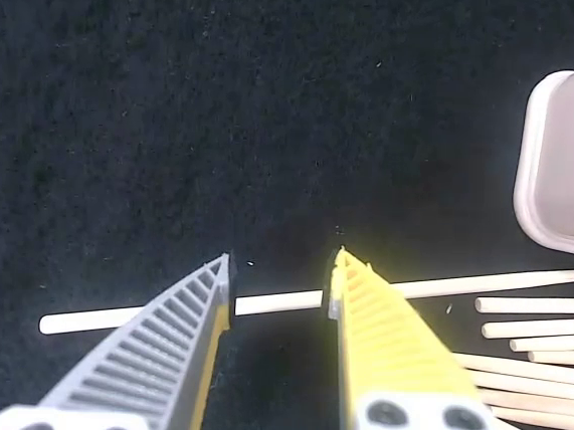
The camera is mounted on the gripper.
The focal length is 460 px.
[request] The lone chopstick at (271,302) from the spot at pixel (394,255), distance?
[reply] ~4.9 centimeters
[request] Which would the camera see as farther away: the spot at pixel (145,365) or the spot at pixel (239,334)?
[reply] the spot at pixel (239,334)
[request] Tell me the distance between the camera and the lone chopstick at (271,302).
[reply] ~16.6 centimeters
